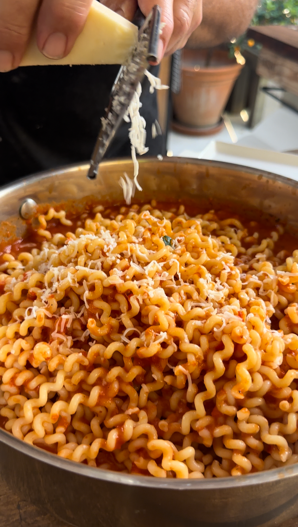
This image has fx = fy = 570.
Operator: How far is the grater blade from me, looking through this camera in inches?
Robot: about 16.1 in
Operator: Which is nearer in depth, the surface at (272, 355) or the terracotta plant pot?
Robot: the surface at (272, 355)
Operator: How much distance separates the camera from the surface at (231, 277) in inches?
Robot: about 17.6 in
